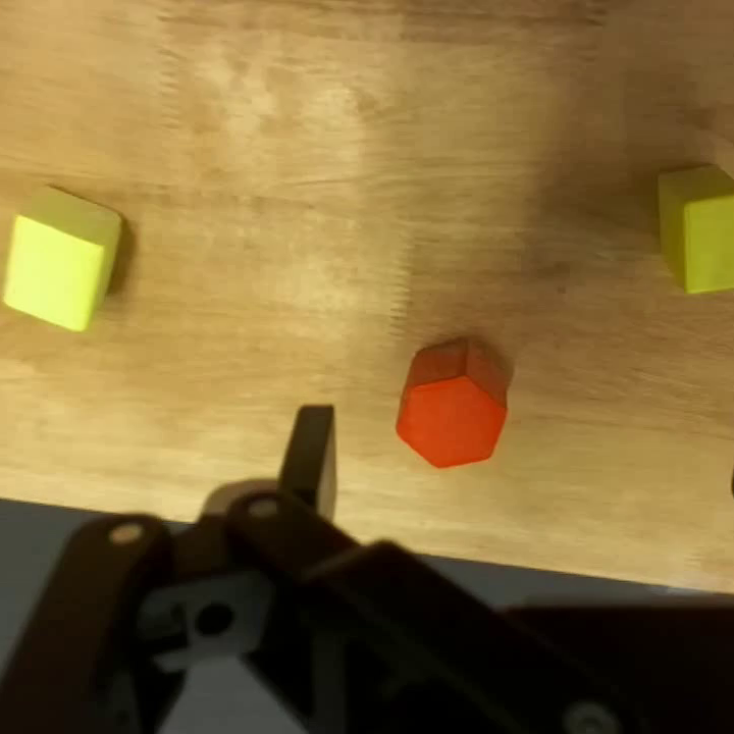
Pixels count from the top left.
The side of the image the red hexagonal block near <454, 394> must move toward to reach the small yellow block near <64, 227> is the left.
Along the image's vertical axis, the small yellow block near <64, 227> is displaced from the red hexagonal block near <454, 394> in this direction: up.
